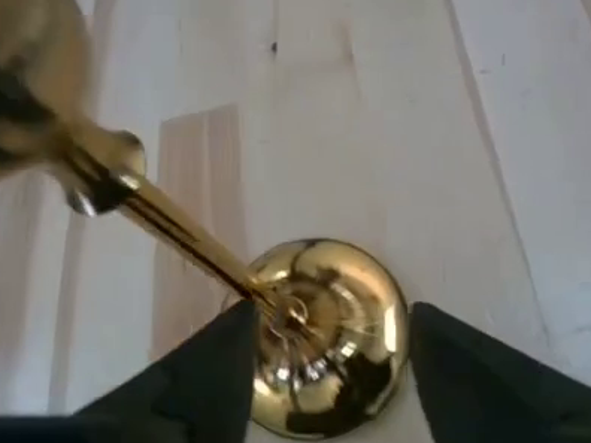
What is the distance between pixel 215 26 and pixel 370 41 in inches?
3.04

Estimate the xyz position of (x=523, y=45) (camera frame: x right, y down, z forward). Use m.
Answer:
(0.085, -0.066, 0.184)

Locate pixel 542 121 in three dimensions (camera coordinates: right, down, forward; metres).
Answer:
(0.086, -0.035, 0.170)

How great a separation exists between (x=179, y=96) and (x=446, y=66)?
0.379 feet

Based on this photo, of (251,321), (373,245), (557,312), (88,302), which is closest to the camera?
(251,321)

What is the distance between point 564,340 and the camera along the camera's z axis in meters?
0.141

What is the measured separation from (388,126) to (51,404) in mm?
165

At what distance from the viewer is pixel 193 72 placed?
22.5 cm

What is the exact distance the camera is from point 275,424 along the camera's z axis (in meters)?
0.145

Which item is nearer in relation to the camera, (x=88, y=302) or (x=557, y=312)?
(x=557, y=312)

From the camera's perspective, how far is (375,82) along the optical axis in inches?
7.68

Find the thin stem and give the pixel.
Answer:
(169, 222)

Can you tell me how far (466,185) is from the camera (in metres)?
0.168

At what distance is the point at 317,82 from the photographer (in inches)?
7.99

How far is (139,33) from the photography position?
0.245 metres

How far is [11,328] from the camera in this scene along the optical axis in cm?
19.7

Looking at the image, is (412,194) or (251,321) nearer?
(251,321)

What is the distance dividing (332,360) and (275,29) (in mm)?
151
